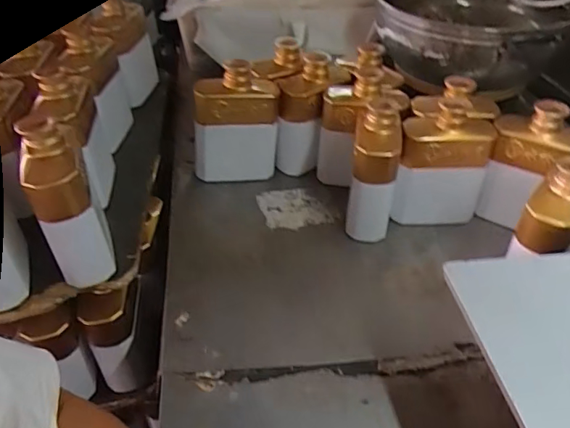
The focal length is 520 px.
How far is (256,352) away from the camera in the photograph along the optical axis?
1.747 ft

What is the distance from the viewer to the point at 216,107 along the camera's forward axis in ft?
2.388

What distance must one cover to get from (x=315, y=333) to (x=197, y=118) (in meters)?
0.369

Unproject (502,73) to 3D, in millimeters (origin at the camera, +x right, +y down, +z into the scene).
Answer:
(311, -200, 747)

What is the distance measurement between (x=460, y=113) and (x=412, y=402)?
327mm

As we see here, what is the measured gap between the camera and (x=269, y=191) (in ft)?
2.530

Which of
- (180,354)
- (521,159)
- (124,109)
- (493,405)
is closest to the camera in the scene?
(493,405)

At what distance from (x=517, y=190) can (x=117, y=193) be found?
0.508 meters

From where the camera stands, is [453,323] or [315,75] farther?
[315,75]

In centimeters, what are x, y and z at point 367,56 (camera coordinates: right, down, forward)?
(12.1, -23.2, 76.9)

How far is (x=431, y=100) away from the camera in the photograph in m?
0.677

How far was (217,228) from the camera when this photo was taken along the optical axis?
69.3 cm

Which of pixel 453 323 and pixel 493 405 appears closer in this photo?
pixel 493 405

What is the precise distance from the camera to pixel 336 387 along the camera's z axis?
1.647 feet

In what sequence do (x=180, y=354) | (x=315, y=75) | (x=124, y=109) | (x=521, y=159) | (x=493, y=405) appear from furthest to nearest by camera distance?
(x=124, y=109) → (x=315, y=75) → (x=521, y=159) → (x=180, y=354) → (x=493, y=405)

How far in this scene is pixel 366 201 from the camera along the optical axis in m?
0.665

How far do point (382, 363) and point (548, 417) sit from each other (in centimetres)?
15.2

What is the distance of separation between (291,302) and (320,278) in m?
0.049

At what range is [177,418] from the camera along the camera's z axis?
465 millimetres

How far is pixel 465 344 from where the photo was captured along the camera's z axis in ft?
1.774

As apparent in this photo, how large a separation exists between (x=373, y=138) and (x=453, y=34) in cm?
25.1

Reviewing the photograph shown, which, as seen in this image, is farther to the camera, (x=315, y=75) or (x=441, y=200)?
(x=315, y=75)

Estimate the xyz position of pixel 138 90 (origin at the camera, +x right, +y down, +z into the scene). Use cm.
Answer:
(-25.6, -21.6, 91.5)
